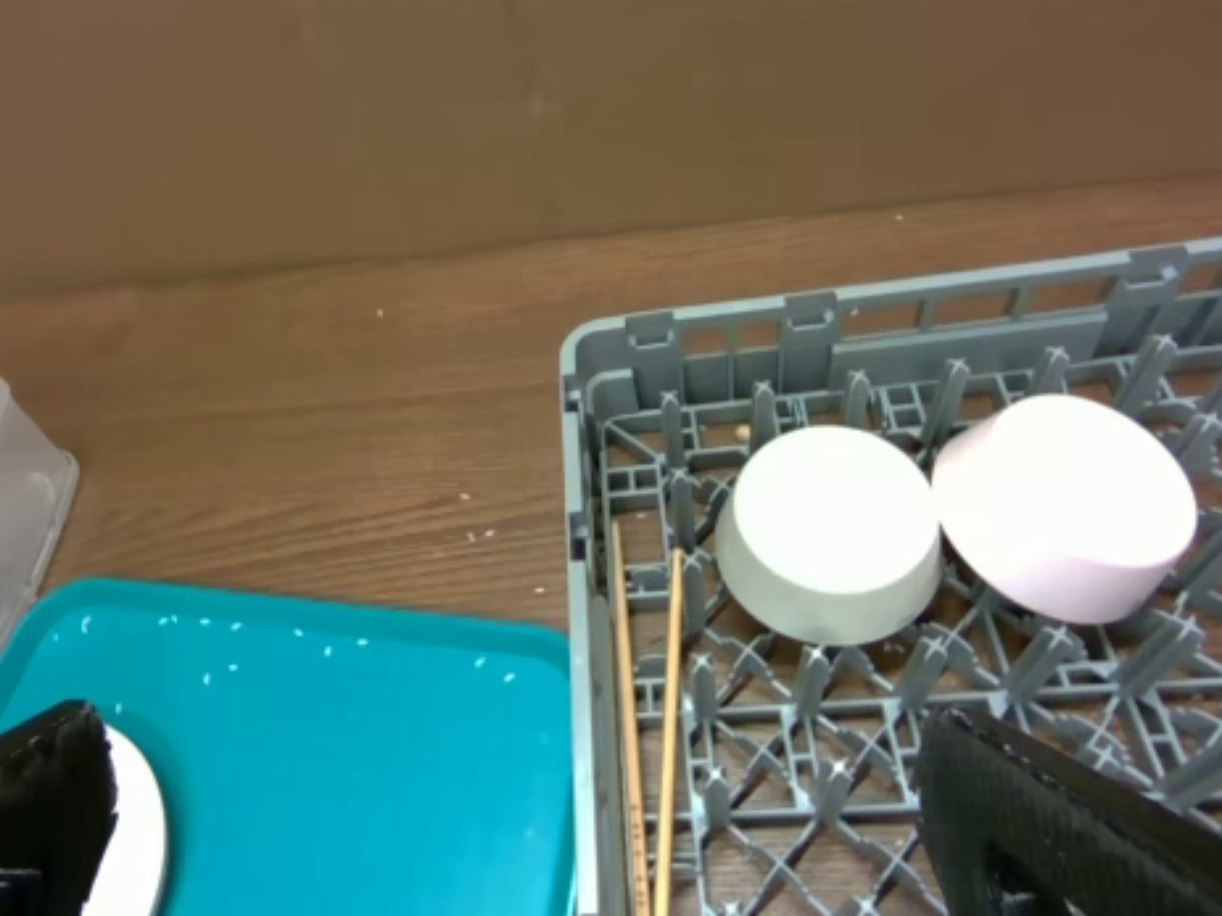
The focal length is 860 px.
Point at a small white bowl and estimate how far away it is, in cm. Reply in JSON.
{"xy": [830, 523], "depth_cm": 42.7}
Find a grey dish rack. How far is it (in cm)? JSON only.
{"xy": [1194, 695], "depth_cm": 42.4}
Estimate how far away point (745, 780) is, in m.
0.438
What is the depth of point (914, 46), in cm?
57.3
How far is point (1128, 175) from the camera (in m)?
0.639
